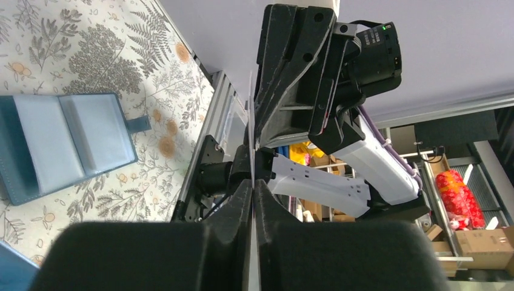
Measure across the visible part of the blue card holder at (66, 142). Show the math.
Actual span ≈ 10.5 cm
Opposite edges: (74, 95), (75, 184)
Apparent span = √((75 - 74)² + (184 - 95)²) = 89 px
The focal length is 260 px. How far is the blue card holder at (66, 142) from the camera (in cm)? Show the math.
Distance = focal length × actual span / apparent span = 260 × 10.5 / 89 = 30.7 cm
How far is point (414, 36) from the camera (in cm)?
56.6
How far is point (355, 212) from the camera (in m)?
0.477
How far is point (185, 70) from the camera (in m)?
0.544
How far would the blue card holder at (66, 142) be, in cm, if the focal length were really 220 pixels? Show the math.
Distance = focal length × actual span / apparent span = 220 × 10.5 / 89 = 26.0 cm
